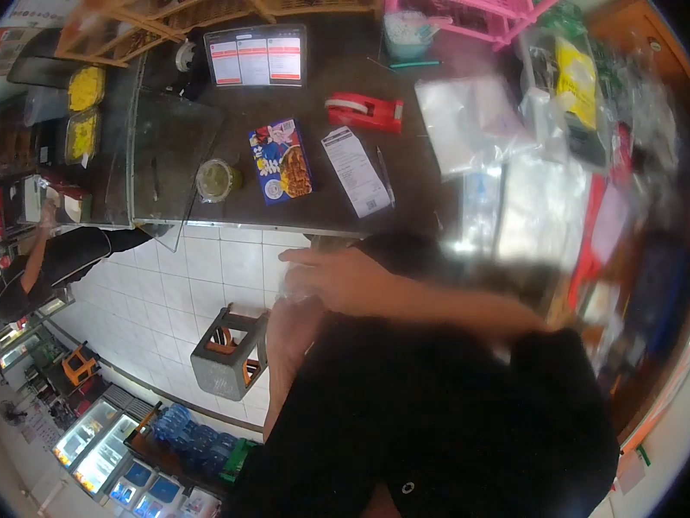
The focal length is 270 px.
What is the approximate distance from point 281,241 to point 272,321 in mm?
1232

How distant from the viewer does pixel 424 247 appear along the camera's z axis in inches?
24.09

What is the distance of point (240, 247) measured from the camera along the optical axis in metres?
1.556

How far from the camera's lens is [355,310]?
1.171ft

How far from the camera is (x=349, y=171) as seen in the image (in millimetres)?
567

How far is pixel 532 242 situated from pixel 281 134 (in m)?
0.660

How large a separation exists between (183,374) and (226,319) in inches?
35.03

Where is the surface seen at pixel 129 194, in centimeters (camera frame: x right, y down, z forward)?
(-69.5, -21.1, 63.2)

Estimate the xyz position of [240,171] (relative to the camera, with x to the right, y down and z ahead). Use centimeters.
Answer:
(-26.1, -22.0, 60.9)

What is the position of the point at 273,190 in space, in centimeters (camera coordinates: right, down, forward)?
(-15.5, -15.0, 55.3)

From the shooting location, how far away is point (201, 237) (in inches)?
60.34

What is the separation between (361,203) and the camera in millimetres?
574

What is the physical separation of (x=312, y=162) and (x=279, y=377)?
17.57 inches

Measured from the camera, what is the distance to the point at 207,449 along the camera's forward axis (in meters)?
1.880

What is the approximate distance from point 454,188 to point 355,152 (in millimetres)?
242

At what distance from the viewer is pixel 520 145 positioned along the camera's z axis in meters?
0.451

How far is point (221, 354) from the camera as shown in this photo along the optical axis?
1288 millimetres

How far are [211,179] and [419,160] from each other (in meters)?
0.470
